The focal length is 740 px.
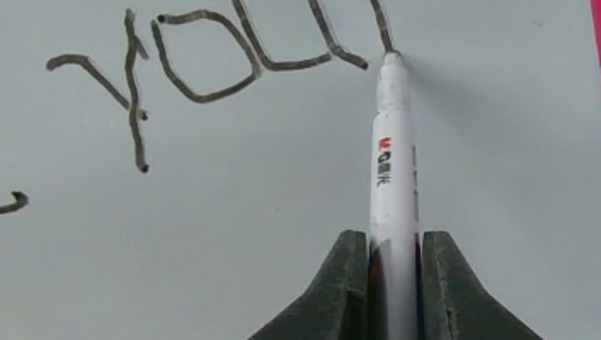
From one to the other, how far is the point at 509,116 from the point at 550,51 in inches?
0.86

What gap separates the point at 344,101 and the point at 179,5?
4.9 cm

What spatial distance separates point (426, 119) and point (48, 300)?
0.129 meters

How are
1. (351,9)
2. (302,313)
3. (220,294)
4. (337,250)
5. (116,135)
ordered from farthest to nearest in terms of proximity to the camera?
(220,294) → (116,135) → (351,9) → (337,250) → (302,313)

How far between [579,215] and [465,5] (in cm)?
8.2

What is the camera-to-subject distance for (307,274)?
0.235m

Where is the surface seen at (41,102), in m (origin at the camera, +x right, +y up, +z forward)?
(-0.066, 0.017, 0.203)

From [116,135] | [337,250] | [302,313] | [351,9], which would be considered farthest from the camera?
[116,135]

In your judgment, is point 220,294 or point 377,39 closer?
point 377,39

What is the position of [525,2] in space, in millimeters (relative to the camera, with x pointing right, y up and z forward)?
(59, 44, 186)

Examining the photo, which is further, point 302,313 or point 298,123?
point 298,123

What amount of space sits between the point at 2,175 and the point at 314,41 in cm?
9.4

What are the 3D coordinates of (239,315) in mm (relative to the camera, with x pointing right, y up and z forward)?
(-19, -47, 245)

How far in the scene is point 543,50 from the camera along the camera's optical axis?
0.635 feet

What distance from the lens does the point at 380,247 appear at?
0.132m

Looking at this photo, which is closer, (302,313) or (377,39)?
(302,313)

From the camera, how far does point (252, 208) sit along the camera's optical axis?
221 millimetres

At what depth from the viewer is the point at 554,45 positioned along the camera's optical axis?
0.193 meters

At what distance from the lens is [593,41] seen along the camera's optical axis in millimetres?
192

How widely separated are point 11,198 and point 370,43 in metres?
0.109

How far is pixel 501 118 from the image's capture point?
0.205 meters

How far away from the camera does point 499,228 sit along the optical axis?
0.746 ft

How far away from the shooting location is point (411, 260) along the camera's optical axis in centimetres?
12.3
